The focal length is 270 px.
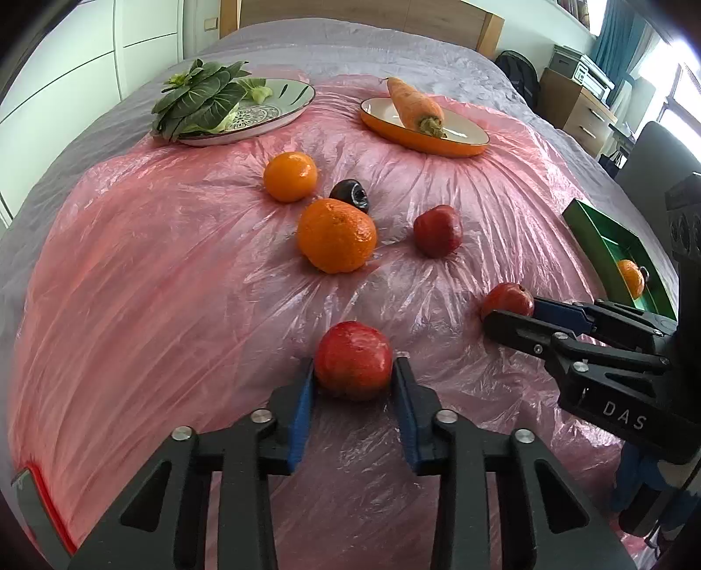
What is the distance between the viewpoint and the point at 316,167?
0.635 feet

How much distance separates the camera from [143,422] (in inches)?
3.26

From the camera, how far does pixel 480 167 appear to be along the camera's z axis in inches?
9.41

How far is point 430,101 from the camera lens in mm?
242

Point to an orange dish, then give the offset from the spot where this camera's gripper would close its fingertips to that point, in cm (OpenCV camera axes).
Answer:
(423, 136), offset (7.4, -19.9, 10.5)

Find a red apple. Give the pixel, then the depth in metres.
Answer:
[353,351], 0.102 metres

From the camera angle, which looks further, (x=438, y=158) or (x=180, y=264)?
(x=438, y=158)

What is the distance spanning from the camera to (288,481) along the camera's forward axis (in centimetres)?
8.6

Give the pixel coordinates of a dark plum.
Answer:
(349,195)

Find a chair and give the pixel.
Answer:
(657, 154)

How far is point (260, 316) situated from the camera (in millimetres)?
122

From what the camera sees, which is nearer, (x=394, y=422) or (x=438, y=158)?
(x=394, y=422)

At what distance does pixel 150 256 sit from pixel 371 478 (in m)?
0.16

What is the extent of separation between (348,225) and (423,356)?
0.08 meters

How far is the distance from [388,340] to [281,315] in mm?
53

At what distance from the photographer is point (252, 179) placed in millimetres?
174

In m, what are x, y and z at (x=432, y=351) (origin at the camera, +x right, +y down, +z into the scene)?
(0.040, 0.028, 0.128)

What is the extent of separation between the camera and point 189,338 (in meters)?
0.11

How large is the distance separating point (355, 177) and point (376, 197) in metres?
0.03

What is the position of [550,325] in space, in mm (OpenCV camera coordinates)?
(99, 15, 108)

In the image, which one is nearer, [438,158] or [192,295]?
[192,295]
